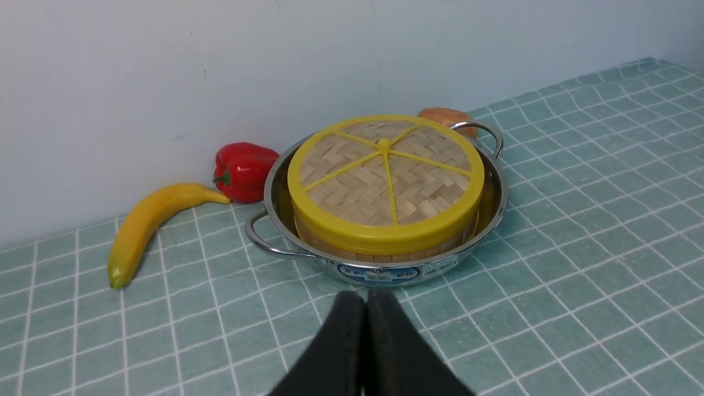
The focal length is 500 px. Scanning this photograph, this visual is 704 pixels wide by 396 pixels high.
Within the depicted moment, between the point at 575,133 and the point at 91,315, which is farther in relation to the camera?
the point at 575,133

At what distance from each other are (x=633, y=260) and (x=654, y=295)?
0.050 meters

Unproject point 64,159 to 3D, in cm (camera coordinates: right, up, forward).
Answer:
(-33.3, 5.2, 57.4)

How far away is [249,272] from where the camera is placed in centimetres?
56.5

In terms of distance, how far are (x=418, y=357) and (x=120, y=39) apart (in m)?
0.545

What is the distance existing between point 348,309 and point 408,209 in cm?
40.0

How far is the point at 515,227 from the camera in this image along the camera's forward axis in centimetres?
60.2

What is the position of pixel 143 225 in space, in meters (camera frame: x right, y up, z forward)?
(-0.254, -0.025, 0.601)

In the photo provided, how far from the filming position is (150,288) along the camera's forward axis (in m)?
0.555

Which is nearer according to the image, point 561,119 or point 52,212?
point 52,212

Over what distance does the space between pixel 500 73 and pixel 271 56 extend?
0.379 metres

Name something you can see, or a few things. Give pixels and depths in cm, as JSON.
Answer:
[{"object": "pot", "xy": [492, 192], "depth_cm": 56.3}]

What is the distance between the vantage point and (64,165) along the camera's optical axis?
577mm

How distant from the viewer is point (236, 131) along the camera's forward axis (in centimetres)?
64.7

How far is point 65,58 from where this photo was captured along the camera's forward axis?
0.511 metres

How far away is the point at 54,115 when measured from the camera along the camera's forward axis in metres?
0.541

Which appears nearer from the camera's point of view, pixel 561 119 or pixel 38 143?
pixel 38 143

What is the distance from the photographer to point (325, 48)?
63.1 centimetres
